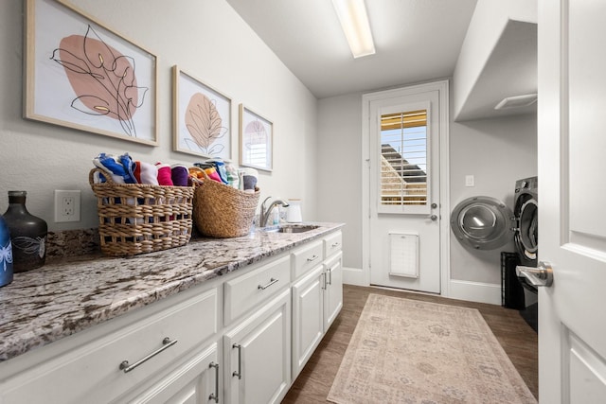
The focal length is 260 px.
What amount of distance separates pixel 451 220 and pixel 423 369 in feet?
5.57

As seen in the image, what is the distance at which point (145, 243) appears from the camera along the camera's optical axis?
37.4 inches

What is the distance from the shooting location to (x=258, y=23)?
2047mm

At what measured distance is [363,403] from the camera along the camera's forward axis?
53.9 inches

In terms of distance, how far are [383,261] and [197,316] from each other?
110 inches

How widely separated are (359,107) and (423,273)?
2170mm

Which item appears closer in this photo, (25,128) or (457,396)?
(25,128)

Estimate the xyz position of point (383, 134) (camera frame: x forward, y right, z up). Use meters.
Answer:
(3.15, 0.97, 0.81)

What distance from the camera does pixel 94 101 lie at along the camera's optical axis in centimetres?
105

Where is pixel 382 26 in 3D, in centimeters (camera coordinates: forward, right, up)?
(209, 63, 141)

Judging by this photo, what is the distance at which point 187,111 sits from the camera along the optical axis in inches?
58.2

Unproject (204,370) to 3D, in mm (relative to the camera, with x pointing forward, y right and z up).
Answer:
(765, -291, -496)

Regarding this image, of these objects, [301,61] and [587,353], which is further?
[301,61]

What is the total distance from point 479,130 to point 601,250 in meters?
2.81

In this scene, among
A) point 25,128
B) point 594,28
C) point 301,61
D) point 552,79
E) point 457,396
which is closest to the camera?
point 594,28

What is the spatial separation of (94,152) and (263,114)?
1.41 m

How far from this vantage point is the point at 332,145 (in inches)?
136

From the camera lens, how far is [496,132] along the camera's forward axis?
270 centimetres

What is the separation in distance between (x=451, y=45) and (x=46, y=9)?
2747 mm

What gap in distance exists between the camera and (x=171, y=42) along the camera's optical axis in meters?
1.40

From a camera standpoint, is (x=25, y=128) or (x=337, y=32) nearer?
(x=25, y=128)

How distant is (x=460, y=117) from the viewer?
107 inches

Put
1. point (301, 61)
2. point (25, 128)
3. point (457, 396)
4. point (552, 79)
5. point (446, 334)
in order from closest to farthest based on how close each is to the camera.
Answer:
point (552, 79) → point (25, 128) → point (457, 396) → point (446, 334) → point (301, 61)
